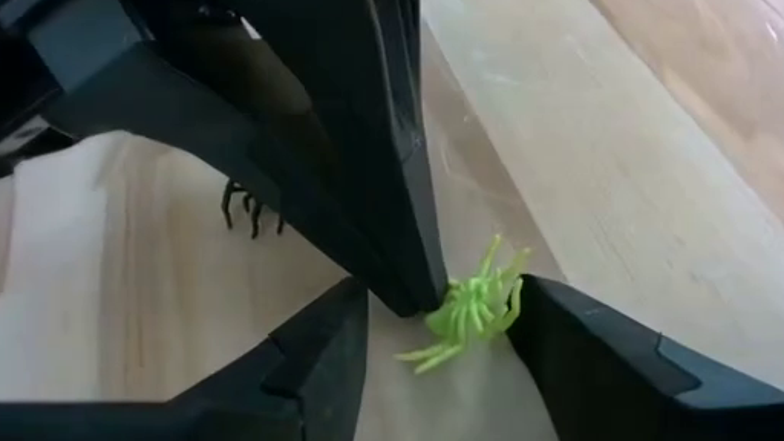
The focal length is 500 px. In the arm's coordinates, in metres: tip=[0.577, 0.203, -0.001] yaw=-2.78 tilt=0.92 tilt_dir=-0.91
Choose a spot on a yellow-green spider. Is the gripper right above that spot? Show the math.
Yellow-green spider: at (470, 311)
Going straight down, the gripper lands at: (458, 301)
Gap right in the image ≈ 0.005 m
Gap up in the image ≈ -0.005 m
Image right, in the arm's axes = (cos(yaw), sin(yaw)) = (cos(-2.78), sin(-2.78)) = (-0.935, -0.354)
Image up, in the arm's axes = (-sin(yaw), cos(yaw)) = (0.354, -0.935)
Move = gap right * image right + gap up * image up = 0.005 * (-0.935, -0.354) + (-0.005) * (0.354, -0.935) = (-0.006, 0.003) m
New position = tip + move = (0.577, 0.203) + (-0.006, 0.003) = (0.571, 0.206) m
Distance to move = sqrt((-0.006)^2 + 0.003^2) = 0.007 m
Lined up (within 0.02 m)? 0.007 < 0.02, so yes
